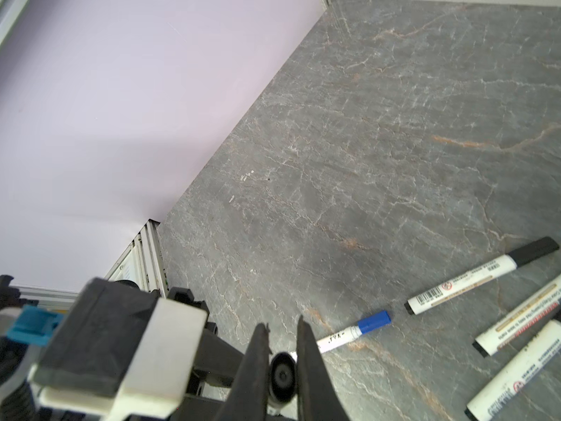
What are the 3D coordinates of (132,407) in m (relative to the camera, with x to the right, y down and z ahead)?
(-0.048, 0.059, 0.078)

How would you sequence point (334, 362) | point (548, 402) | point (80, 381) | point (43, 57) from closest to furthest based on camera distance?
point (80, 381), point (548, 402), point (334, 362), point (43, 57)

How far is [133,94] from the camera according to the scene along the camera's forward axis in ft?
1.574

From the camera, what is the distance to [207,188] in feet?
1.832

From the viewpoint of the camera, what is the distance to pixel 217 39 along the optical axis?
1.632ft

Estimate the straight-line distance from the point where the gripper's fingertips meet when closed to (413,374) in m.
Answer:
0.224

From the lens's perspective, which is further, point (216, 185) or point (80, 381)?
point (216, 185)

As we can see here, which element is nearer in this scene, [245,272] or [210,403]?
[210,403]

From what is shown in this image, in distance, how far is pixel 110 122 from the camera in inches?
19.20

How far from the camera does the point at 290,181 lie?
1.377ft

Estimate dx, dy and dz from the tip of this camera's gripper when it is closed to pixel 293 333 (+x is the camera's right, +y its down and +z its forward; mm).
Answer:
(18, 108, 228)

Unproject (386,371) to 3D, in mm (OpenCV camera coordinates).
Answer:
(112, 158, 253)

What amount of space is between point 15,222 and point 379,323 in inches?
28.76

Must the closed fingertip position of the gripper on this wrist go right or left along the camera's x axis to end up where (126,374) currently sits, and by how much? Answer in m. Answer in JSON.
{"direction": "left", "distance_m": 0.049}

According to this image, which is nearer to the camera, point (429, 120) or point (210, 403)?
point (210, 403)

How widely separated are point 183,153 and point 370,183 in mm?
464

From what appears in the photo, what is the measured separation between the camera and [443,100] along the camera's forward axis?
1.030 ft

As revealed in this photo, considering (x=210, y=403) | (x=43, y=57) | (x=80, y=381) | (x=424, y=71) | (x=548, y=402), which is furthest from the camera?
(x=43, y=57)

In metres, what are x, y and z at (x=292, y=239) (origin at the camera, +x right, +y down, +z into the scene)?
(0.020, 0.042, 0.375)

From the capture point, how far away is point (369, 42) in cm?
42.6

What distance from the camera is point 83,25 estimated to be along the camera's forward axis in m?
0.394

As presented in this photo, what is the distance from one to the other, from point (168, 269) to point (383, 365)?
1.516 feet

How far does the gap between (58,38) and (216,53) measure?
0.270 metres

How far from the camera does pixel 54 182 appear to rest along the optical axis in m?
0.502

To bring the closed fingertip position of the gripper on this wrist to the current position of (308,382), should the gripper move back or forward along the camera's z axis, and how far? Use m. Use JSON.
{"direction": "back", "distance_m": 0.031}

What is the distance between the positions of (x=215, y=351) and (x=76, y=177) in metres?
0.563

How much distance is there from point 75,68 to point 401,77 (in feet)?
1.851
